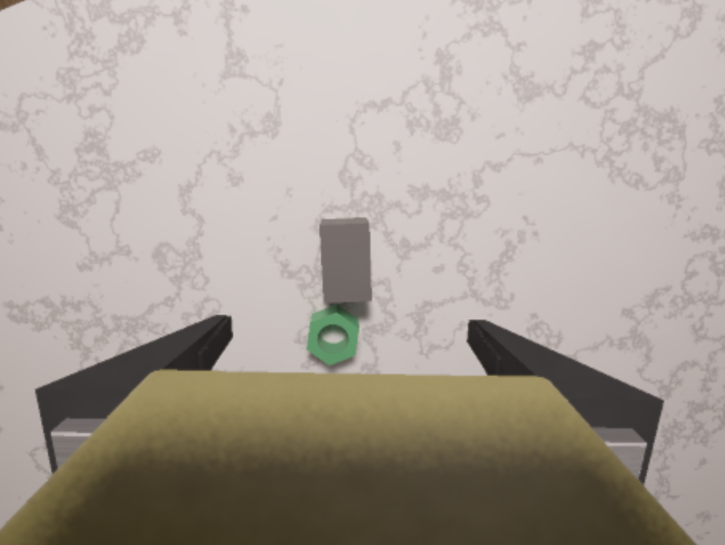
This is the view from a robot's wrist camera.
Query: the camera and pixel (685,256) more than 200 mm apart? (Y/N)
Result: Y
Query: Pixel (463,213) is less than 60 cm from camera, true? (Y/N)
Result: Y
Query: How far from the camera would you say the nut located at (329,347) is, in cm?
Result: 26.5
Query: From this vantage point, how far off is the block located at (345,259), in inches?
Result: 9.0
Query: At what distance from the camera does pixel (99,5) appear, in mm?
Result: 214
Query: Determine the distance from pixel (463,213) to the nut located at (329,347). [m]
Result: 0.125
